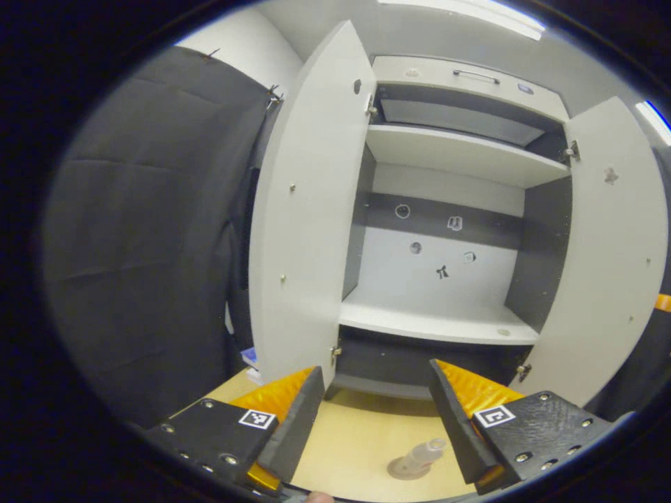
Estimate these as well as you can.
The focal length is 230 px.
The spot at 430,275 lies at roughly 64 centimetres from the camera.
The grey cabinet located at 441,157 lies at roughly 48 centimetres from the camera.
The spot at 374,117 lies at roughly 42 centimetres from the camera.
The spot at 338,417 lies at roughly 48 centimetres from the camera.
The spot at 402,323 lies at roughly 45 centimetres from the camera.
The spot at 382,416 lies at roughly 48 centimetres from the camera.
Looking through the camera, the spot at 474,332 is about 40 centimetres away.
